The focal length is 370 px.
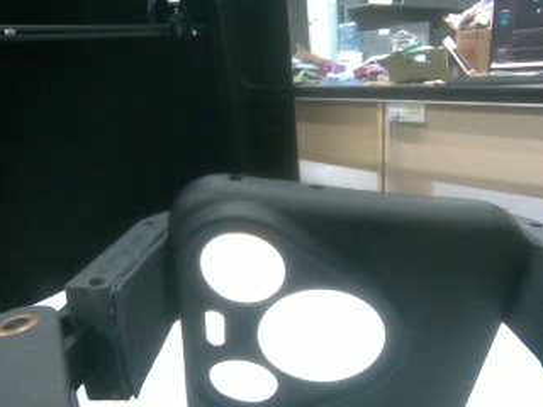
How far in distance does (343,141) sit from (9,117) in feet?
4.396

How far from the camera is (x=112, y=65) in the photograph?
123.9cm

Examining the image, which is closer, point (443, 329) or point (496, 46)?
point (443, 329)

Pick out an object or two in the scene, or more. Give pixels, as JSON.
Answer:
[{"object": "phone case", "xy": [442, 280]}]

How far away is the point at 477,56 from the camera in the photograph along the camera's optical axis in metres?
1.573

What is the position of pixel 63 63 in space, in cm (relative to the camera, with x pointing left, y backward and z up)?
(60.1, -112.0, 40.8)

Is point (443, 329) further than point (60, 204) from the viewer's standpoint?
No

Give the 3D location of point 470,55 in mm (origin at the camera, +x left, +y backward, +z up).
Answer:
(-898, -1583, 670)

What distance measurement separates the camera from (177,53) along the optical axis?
1.410m

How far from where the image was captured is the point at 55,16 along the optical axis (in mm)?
1142

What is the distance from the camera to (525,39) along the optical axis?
4.760 feet

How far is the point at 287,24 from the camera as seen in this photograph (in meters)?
1.302

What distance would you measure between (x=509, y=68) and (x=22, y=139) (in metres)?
1.826

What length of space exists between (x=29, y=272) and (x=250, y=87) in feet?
3.200

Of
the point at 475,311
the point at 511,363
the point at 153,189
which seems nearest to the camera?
the point at 475,311

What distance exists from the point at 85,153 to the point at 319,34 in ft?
13.196

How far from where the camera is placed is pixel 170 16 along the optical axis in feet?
4.372

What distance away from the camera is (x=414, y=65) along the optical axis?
1565 millimetres
